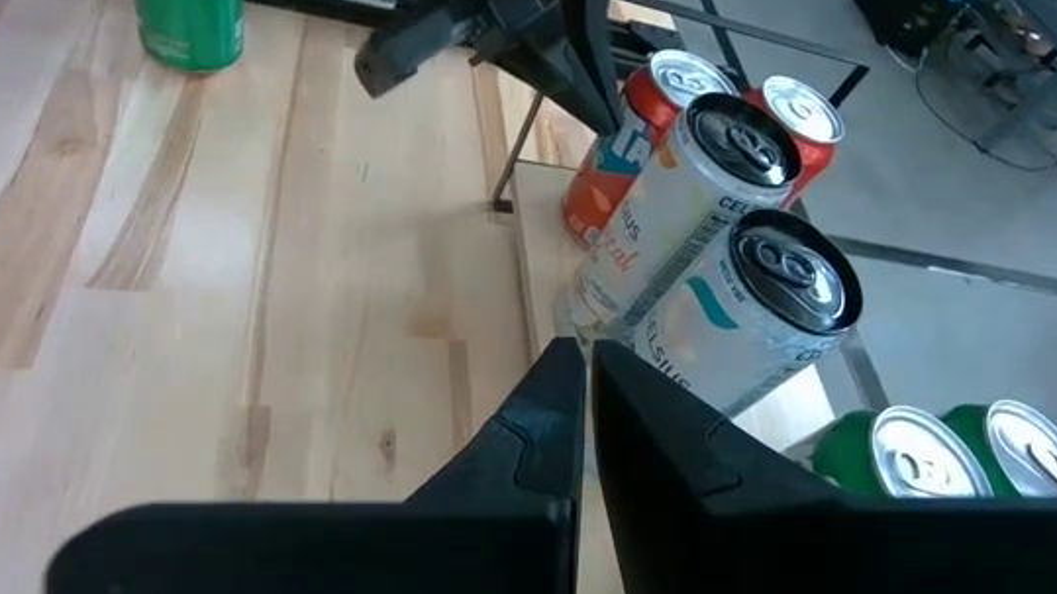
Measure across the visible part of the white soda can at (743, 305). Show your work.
Real size: about 5.2 cm
Endpoints: (694, 261), (808, 364)
Apparent size = sqrt((808 - 694)^2 + (364 - 261)^2) = 154 px
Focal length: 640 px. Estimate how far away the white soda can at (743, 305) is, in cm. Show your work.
Depth = focal length * real size / apparent size = 640 * 5.2 / 154 = 21.6 cm
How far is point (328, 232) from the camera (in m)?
0.408
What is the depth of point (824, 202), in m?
2.151
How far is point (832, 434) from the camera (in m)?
0.248
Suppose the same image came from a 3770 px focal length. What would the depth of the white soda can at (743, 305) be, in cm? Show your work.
Depth = focal length * real size / apparent size = 3770 * 5.2 / 154 = 127.3 cm
